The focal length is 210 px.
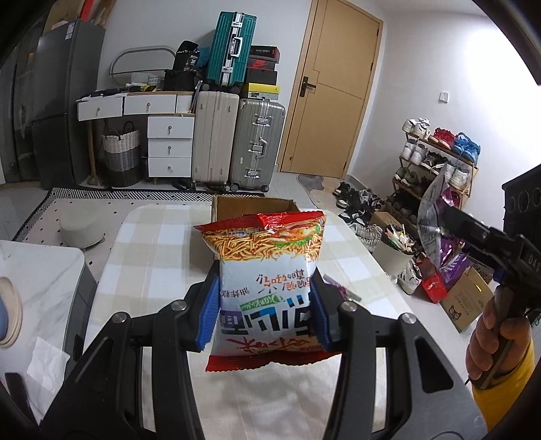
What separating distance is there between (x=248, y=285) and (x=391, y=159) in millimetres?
2691

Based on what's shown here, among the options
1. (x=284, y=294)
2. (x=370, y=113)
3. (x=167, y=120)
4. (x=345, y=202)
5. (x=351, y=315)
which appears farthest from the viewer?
(x=370, y=113)

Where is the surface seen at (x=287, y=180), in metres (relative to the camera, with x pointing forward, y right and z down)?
(2.394, 0.235, -0.378)

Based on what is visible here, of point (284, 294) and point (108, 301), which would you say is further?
point (108, 301)

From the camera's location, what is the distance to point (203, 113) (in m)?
1.413

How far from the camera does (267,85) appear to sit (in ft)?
5.089

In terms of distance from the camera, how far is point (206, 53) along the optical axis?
1.274 m

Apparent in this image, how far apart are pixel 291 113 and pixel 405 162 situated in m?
1.410

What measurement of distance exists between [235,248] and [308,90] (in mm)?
2552

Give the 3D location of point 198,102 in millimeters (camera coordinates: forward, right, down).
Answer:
(1355, -525, -843)

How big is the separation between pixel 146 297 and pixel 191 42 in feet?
5.653

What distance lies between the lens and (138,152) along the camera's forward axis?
1.550 m

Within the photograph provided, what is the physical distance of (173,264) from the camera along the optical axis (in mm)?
426

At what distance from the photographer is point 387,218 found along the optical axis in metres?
1.628

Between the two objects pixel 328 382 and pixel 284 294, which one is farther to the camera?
pixel 328 382

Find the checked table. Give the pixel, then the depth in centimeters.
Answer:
(152, 244), 46.2 centimeters

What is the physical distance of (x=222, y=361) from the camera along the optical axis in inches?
3.44

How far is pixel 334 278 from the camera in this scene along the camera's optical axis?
0.487 meters

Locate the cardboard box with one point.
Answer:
[254,204]

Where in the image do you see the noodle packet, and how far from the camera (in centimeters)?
(265,270), 9.9 centimeters
